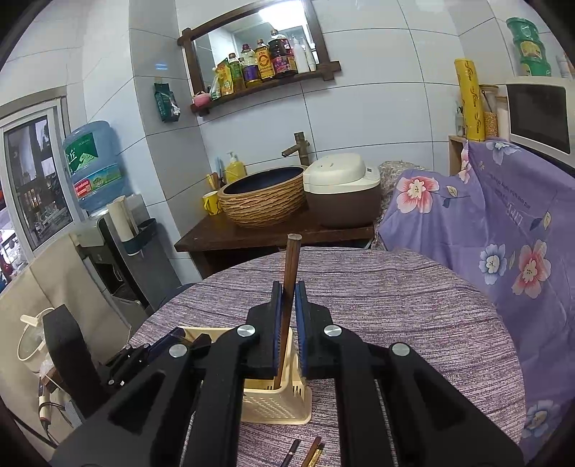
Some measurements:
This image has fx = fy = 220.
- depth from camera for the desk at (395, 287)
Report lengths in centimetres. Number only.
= 39
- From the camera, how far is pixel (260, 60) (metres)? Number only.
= 0.77
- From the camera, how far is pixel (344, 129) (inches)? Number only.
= 37
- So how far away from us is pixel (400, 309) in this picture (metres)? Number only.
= 0.34
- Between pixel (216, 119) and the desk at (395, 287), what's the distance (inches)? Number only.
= 44
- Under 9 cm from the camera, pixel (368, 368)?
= Yes.
